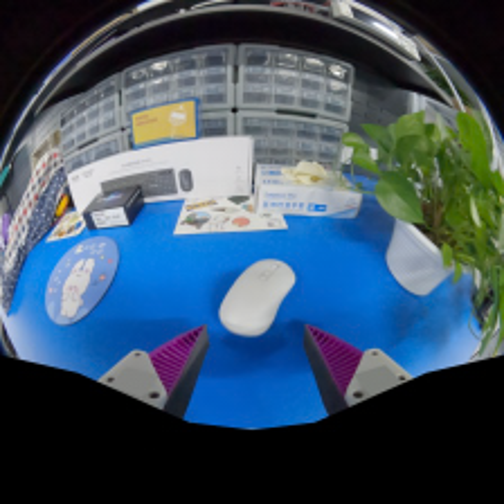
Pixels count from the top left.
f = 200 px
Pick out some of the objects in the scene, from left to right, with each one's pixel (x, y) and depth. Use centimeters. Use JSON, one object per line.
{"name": "small black box", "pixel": [115, 208], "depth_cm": 32.3}
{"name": "yellow card", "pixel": [178, 120], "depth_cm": 30.3}
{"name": "clear plastic drawer cabinet", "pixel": [221, 122], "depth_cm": 36.8}
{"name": "sticker sheet", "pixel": [235, 212], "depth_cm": 38.9}
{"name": "white computer mouse", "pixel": [250, 307], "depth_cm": 20.7}
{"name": "clear plastic drawer cabinet", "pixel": [286, 140], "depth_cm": 40.9}
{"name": "blue and white box", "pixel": [334, 196], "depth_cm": 35.5}

